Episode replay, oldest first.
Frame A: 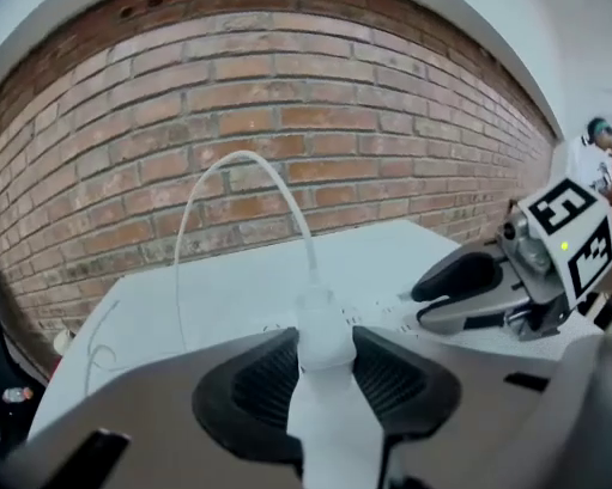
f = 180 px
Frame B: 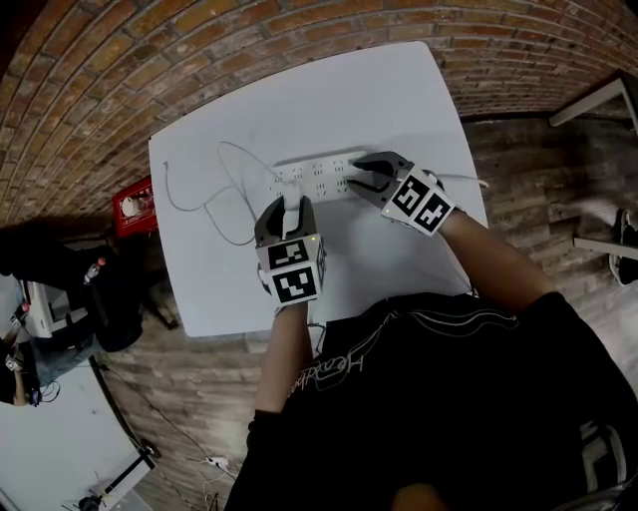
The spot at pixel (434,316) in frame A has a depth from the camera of 13.7 cm.
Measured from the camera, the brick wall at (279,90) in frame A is 30.2 cm away.
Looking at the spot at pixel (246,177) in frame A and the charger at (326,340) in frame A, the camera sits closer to the charger at (326,340) in frame A.
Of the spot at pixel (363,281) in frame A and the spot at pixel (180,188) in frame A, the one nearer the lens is the spot at pixel (363,281) in frame A.
